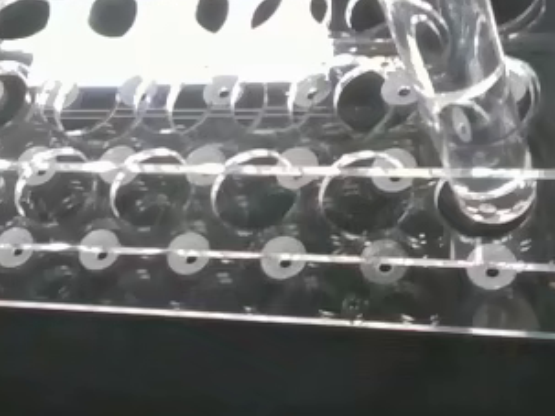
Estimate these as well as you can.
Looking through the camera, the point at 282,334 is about 26.1 cm away.
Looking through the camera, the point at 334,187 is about 26.3 cm away.
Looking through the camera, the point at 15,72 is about 26.8 cm away.
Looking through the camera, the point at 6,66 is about 26.8 cm away.
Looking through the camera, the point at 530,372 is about 24.6 cm away.
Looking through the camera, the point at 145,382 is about 26.1 cm away.
